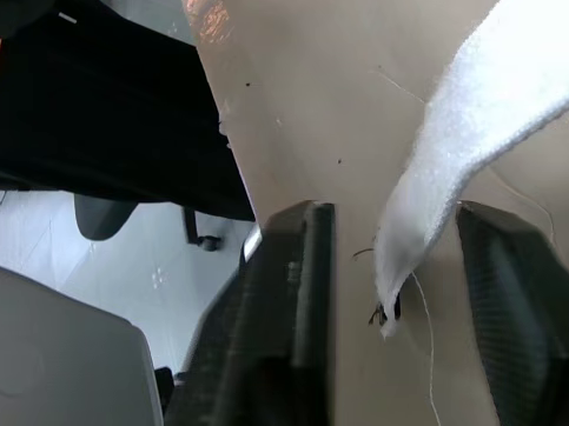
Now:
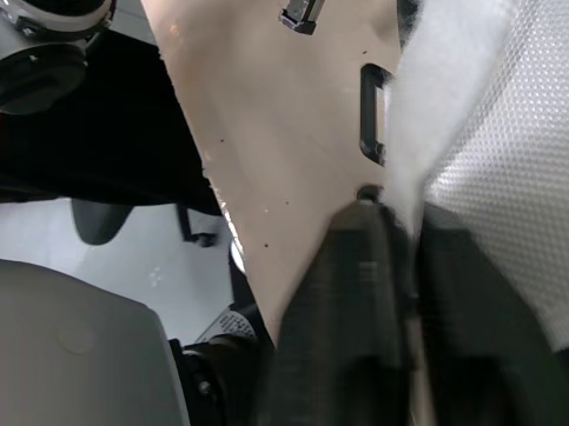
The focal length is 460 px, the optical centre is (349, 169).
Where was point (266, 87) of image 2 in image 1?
[317, 9]
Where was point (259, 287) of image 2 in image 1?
hidden
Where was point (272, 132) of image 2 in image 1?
[323, 67]
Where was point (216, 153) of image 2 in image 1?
[238, 104]
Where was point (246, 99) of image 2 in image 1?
[286, 28]
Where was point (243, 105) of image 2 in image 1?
[281, 36]
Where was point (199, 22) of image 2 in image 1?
out of view
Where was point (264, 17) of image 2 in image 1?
out of view
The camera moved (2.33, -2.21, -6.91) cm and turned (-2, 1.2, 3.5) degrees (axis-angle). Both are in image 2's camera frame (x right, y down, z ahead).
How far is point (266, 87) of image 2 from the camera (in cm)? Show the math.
In image 1: (317, 9)
Lens distortion: small
With the camera's turn undone = (317, 9) rotated by (2, -1.2, -3.5) degrees = (296, -7)
Parallax in y = -7 − 87 = -94 px
Pixels from centre = -7 − 169 = -176 px
Depth = (focal length × move down − pixels from centre × move ahead) ÷ parallax = (460 × (-2.21) − (-176) × (-6.91)) ÷ (-94) = (-1016.6 − 1216.16) ÷ (-94) = -2232.76 ÷ (-94) = 23.8 cm
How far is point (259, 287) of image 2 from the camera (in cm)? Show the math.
In image 1: hidden, so can't triangulate
Estimated depth ≈ 21.7 cm
